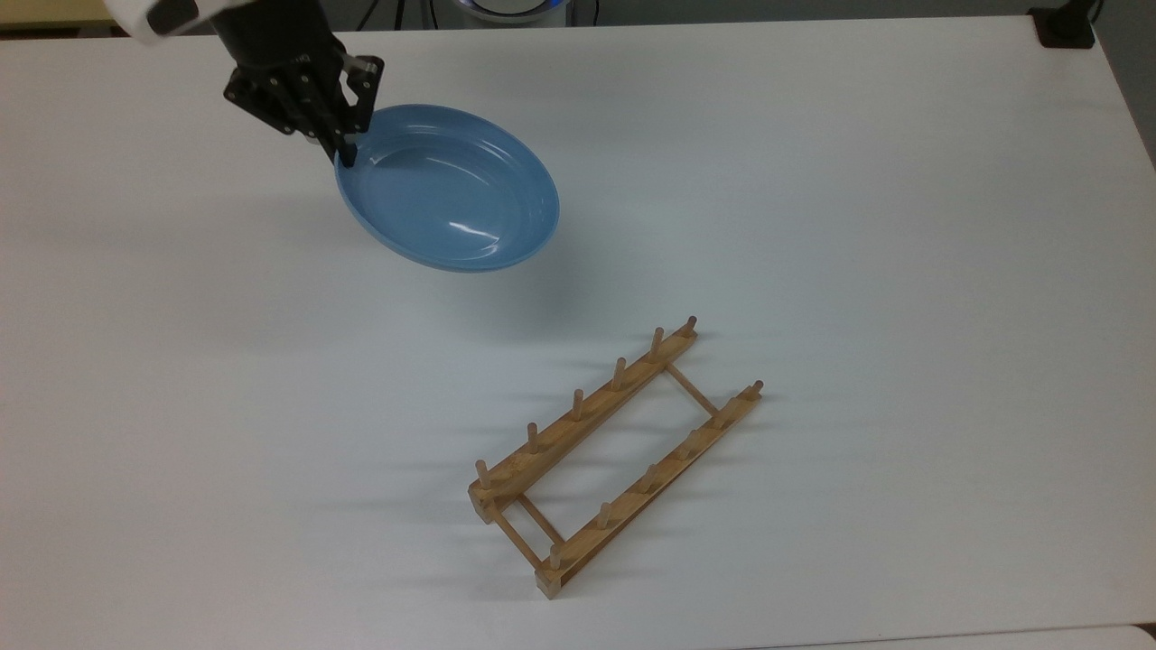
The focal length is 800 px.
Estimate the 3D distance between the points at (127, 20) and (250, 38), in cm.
7.7
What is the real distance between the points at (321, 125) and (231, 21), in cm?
13.4
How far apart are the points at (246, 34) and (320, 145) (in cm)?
13.9
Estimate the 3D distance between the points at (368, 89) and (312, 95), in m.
0.04
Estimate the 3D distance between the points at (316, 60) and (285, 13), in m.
0.05
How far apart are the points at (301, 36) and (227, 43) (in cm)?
5.2
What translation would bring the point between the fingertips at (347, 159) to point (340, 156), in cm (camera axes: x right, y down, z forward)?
0.0, 0.2, -1.9
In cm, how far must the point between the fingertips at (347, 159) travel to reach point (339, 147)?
2.8
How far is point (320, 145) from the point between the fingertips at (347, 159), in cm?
2.8
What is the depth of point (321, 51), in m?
0.59
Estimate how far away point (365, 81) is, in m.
0.61
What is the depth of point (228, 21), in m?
0.54
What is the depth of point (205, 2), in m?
0.51
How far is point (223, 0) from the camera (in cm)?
51.2
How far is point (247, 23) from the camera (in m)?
0.54
